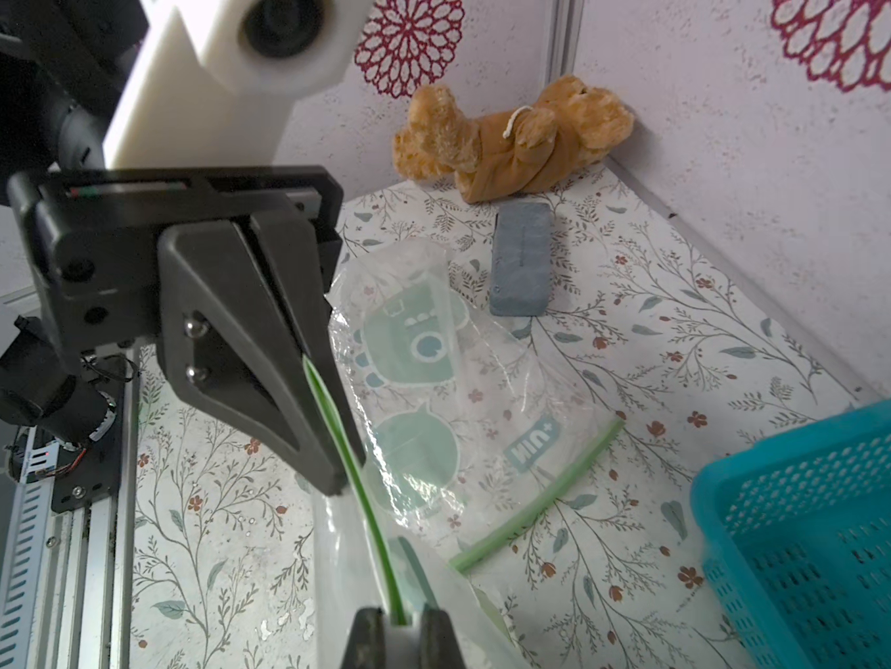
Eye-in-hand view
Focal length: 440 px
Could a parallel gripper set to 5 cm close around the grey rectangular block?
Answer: no
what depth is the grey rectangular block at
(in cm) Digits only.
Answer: 57
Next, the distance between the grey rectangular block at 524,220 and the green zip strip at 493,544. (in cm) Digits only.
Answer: 38
